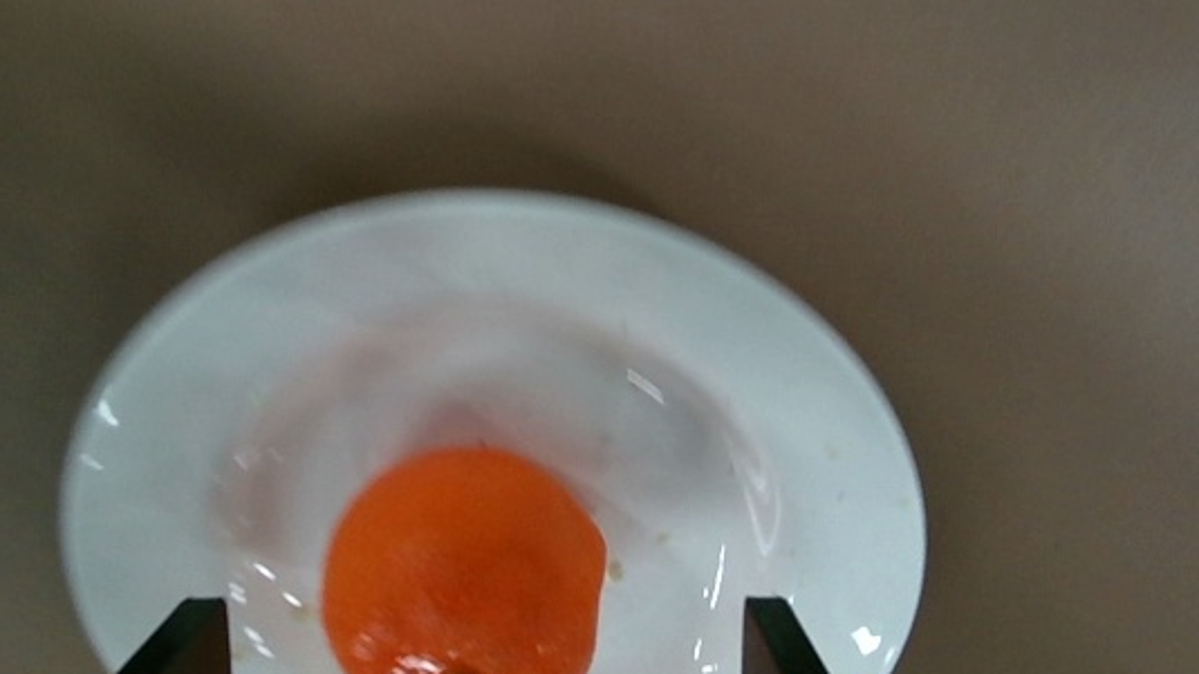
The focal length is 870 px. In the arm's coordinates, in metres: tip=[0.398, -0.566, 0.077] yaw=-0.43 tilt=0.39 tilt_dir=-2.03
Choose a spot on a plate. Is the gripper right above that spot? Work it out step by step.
Plate: pixel (583, 334)
Going straight down, the gripper lands at: (503, 426)
Error right in the image ≈ 0.020 m
Error up in the image ≈ 0.024 m
Image right, in the arm's axes = (cos(yaw), sin(yaw)) = (cos(-0.43), sin(-0.43)) = (0.909, -0.417)
Image up, in the arm's axes = (-sin(yaw), cos(yaw)) = (0.417, 0.909)
Move = error right · image right + error up · image up = 0.020 · (0.909, -0.417) + 0.024 · (0.417, 0.909) = (0.028, 0.013) m
Goal = tip + move = (0.398, -0.566) + (0.028, 0.013) = (0.426, -0.553) m
Length of the move = √(0.028² + 0.013²) = 0.031 m
Lined up (within 0.02 m)? 0.031 ≥ 0.02, so no
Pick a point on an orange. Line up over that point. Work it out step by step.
Orange: pixel (462, 581)
Going straight down, the gripper lands at: (503, 426)
Error right in the image ≈ -0.008 m
Error up in the image ≈ -0.011 m
Image right, in the arm's axes = (cos(yaw), sin(yaw)) = (cos(-0.43), sin(-0.43)) = (0.909, -0.417)
Image up, in the arm's axes = (-sin(yaw), cos(yaw)) = (0.417, 0.909)
Move = error right · image right + error up · image up = -0.008 · (0.909, -0.417) + (-0.011) · (0.417, 0.909) = (-0.012, -0.007) m
Goal = tip + move = (0.398, -0.566) + (-0.012, -0.007) = (0.386, -0.573) m
Length of the move = √((-0.012)² + (-0.007)²) = 0.014 m
Lined up already (within 0.02 m)? 0.014 < 0.02, so yes
